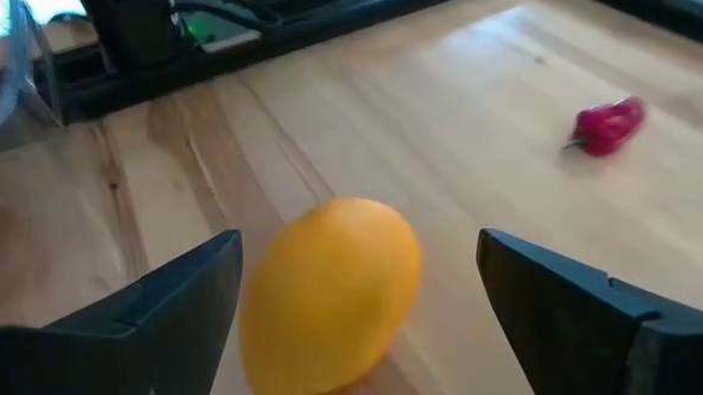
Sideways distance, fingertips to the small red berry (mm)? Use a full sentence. With respect to the gripper tips, the lateral displacement of the small red berry is 143mm right.
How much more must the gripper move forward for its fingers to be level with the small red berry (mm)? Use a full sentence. The approach-axis offset between the TCP and the small red berry is 117mm.
